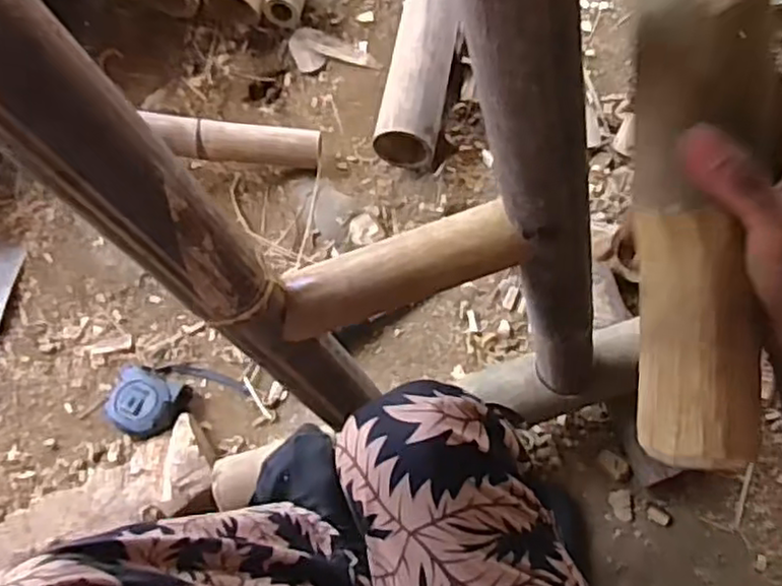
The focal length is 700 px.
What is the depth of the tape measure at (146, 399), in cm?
88.1
